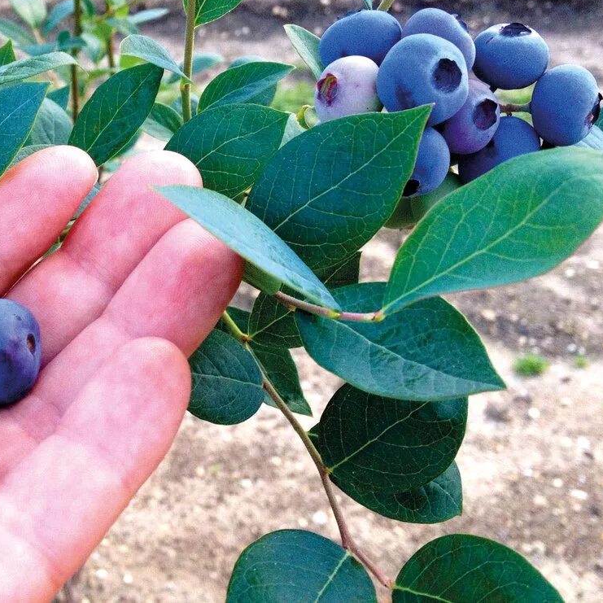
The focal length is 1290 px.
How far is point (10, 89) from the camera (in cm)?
24.3
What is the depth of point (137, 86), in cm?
25.6
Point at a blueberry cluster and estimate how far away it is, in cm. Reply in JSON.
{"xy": [451, 89], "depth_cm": 20.6}
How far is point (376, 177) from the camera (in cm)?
20.1
